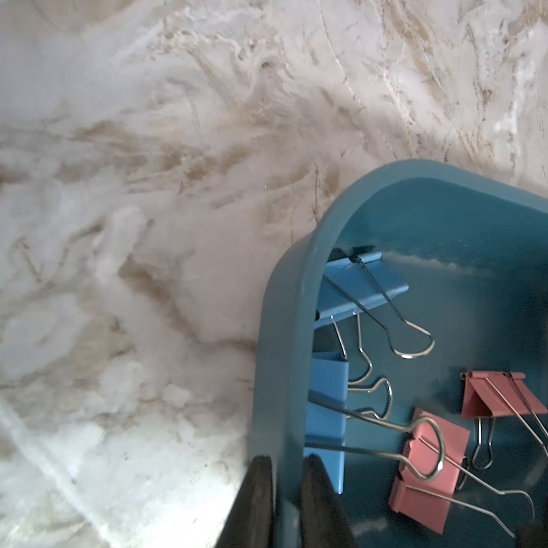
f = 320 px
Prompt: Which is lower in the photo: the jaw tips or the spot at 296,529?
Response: the spot at 296,529

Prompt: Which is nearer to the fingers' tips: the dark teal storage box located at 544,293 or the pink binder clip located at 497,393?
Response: pink binder clip

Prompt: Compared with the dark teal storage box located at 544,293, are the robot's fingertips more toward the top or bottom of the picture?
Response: bottom

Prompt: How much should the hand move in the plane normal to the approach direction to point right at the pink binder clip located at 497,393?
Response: 12.9 cm right; 5.3 cm down

